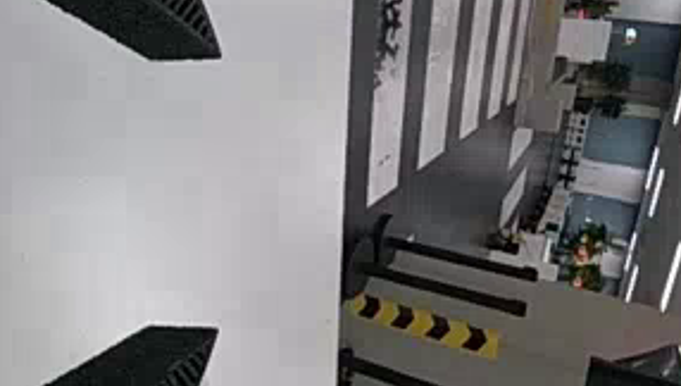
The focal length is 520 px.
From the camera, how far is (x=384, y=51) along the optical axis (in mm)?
2505

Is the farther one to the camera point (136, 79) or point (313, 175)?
point (313, 175)

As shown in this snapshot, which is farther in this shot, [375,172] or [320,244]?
[375,172]

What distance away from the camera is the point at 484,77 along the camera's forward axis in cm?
443.5

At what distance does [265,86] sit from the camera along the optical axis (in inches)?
19.73

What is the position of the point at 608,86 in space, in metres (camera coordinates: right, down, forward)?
(7.051, -2.802, 12.822)

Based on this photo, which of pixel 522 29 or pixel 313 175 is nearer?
pixel 313 175

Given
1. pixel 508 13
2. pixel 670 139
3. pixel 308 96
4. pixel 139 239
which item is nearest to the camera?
pixel 139 239

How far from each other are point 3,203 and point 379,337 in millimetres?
2529

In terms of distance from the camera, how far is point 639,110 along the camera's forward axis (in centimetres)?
1259.4

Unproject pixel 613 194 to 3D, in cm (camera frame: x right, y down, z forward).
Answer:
(741.6, 3.2, 1324.6)

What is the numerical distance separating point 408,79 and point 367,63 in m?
0.55

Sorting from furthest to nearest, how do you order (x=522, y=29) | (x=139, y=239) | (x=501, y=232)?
(x=501, y=232) → (x=522, y=29) → (x=139, y=239)

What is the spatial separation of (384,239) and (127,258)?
2586mm

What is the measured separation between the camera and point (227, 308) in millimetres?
520

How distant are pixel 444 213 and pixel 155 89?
3.88 metres

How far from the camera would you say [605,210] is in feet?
43.93

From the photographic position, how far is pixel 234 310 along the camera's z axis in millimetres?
532

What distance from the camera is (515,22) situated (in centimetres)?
512.9

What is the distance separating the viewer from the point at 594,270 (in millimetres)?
9790

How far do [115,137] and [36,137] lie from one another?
53mm

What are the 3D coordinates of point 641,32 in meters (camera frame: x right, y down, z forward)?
(7.623, -4.090, 12.204)

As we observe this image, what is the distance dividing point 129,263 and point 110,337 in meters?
0.06
